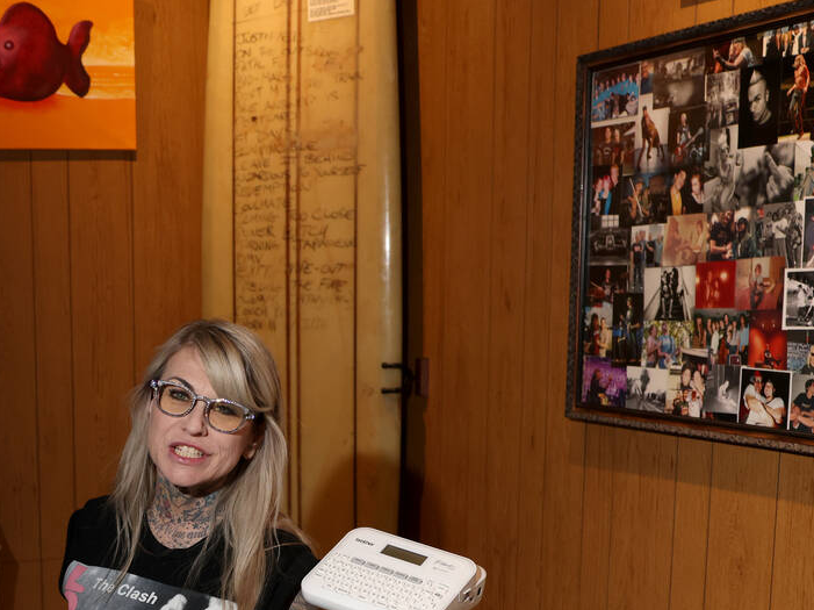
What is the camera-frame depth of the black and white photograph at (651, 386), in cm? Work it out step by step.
Edge pixels: (626, 382), (676, 382)
Real size across the view ~ 9.0 cm
Size in the image = 676 - 626 = 50 px
Focal length ~ 1230 px
Depth = focal length * real size / size in the image = 1230 * 9.0 / 50 = 221.4 cm
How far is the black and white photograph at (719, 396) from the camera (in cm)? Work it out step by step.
Edge pixels: (725, 364), (720, 417)
Real size across the view ~ 9.0 cm
Size in the image = sqrt((725 - 720)**2 + (417 - 364)**2) = 53 px
Depth = focal length * real size / size in the image = 1230 * 9.0 / 53 = 208.9 cm
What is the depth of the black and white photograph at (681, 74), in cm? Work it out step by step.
Edge pixels: (681, 51), (681, 106)
Real size across the view ~ 9.4 cm
Size in the image = 106 - 51 = 55 px
Depth = focal length * real size / size in the image = 1230 * 9.4 / 55 = 210.2 cm
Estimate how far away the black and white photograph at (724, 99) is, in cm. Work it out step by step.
Edge pixels: (722, 71), (722, 126)
Real size across the view ~ 9.1 cm
Size in the image = 126 - 71 = 55 px
Depth = focal length * real size / size in the image = 1230 * 9.1 / 55 = 203.5 cm
